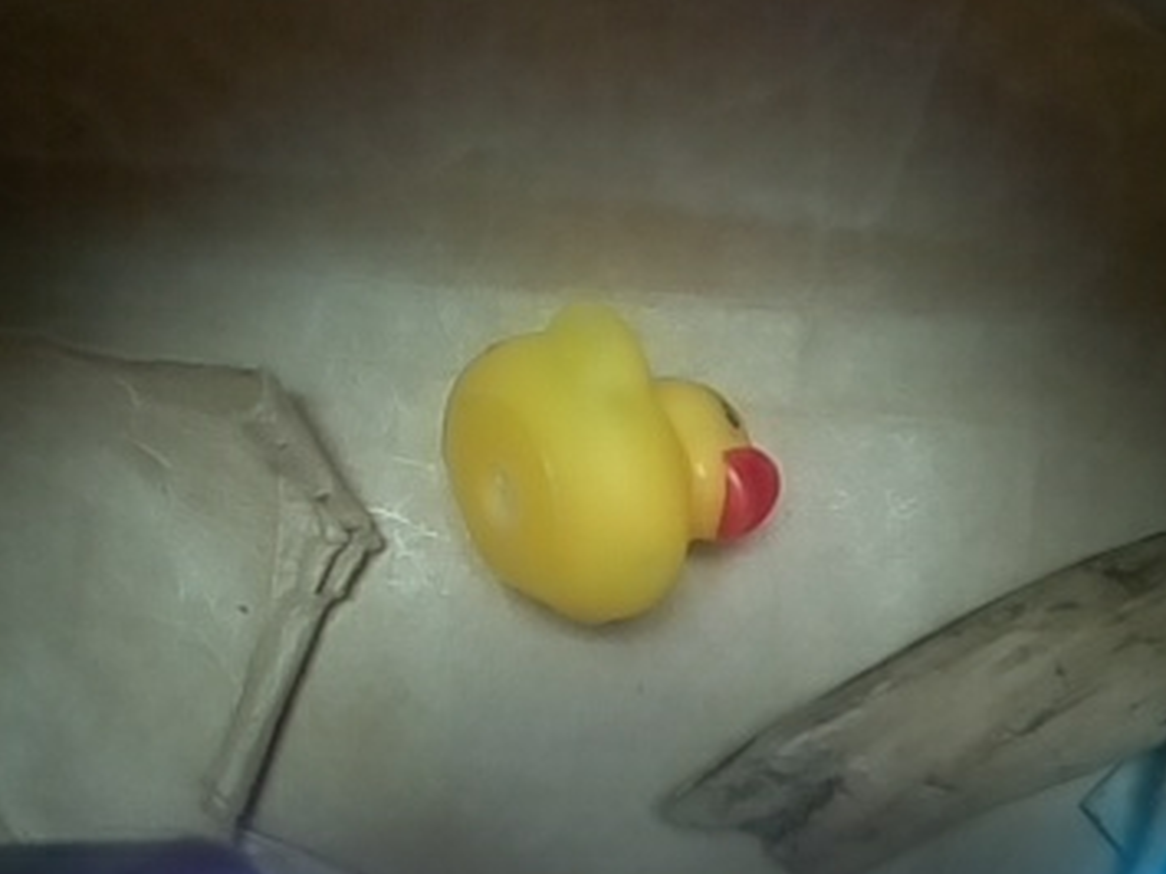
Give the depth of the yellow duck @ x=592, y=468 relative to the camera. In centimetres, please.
10.7 cm.
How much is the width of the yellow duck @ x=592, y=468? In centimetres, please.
roughly 2.9 cm
